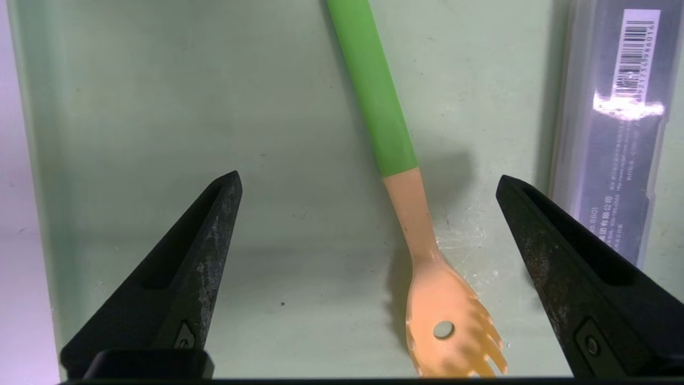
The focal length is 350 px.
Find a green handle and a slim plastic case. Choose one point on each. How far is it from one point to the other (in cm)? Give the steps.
Green handle: pixel (362, 25), depth ~ 12.2 cm
Slim plastic case: pixel (626, 31), depth ~ 12.2 cm
Offset across the image ~ 9.5 cm
Depth offset = 12.2 - 12.2 = 0.0 cm
Distance = sqrt(offset across the image**2 + depth offset**2) = sqrt(9.5**2 + 0.0**2) = 9.5 cm
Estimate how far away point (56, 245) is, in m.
0.14
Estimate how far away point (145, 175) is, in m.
0.14
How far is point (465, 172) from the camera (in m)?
0.14
